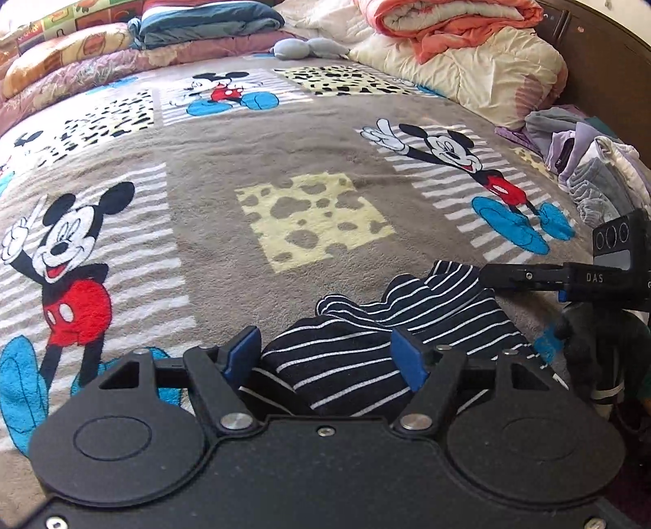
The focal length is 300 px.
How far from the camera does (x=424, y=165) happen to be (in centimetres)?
43.2

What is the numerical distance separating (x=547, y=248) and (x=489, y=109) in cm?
47.6

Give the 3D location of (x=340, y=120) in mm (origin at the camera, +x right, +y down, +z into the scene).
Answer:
(23, -250, 494)

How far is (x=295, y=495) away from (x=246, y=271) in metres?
0.236

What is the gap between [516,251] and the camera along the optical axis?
1.072 ft

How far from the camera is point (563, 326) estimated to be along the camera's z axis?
0.211 m

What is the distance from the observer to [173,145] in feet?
1.286

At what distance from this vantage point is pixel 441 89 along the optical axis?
2.272 feet

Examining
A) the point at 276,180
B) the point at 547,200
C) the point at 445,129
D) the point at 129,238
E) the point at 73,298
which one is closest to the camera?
the point at 73,298

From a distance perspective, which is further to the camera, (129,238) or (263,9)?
(263,9)

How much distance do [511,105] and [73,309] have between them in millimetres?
924

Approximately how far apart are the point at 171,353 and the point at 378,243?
220mm

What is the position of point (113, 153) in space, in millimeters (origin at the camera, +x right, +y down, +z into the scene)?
(-345, -176, 376)

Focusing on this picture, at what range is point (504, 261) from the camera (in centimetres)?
31.2

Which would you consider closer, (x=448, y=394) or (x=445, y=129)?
(x=448, y=394)

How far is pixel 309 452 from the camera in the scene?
0.168 ft

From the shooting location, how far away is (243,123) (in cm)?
45.3

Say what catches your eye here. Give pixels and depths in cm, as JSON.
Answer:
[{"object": "Mickey Mouse blanket", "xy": [228, 191], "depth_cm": 33.5}]
